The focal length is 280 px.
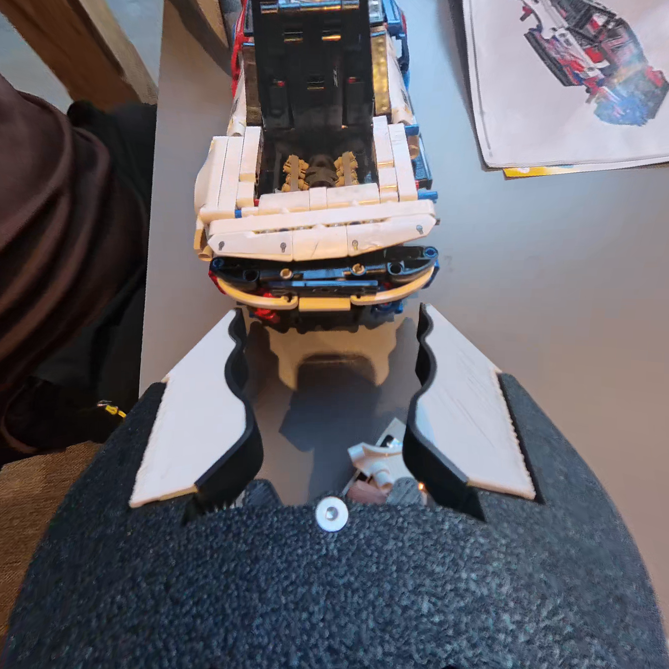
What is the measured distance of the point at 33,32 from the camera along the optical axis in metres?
0.678

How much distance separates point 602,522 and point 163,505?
0.284 feet

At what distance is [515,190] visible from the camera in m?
0.207

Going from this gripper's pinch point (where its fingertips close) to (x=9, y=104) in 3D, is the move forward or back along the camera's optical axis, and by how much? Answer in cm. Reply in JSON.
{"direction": "forward", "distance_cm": 7.1}

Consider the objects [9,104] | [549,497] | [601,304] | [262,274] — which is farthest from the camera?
[9,104]

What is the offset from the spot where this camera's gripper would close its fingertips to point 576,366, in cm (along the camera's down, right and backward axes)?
(3.3, 14.5, -1.5)

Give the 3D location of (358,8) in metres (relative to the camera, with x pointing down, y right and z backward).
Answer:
(-0.128, 0.010, -0.110)

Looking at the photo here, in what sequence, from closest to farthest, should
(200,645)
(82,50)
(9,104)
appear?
1. (200,645)
2. (9,104)
3. (82,50)

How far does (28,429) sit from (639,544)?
0.461m

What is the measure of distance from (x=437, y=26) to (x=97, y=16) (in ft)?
3.196

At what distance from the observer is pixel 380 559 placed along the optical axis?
1.80 inches

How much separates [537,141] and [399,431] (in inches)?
9.62

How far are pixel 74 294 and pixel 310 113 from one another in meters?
0.256

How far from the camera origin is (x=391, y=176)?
13.2 cm

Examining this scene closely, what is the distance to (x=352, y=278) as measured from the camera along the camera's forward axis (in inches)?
4.99

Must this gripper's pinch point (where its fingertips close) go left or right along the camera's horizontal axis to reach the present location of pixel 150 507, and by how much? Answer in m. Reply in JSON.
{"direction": "left", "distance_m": 0.036}

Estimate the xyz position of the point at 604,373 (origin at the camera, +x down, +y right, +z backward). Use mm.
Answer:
(23, 159, -166)

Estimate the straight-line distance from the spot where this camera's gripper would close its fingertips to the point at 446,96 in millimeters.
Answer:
226

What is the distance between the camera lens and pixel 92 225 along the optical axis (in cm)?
25.6

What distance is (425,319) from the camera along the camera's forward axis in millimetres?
124

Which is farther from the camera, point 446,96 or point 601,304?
point 446,96

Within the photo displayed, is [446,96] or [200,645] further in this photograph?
[446,96]

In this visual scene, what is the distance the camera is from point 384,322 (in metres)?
0.180

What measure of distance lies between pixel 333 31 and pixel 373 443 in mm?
193

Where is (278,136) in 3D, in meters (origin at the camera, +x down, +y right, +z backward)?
(-0.104, -0.029, -0.147)

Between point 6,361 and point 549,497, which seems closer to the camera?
point 549,497

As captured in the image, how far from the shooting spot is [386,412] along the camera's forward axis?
0.164 meters
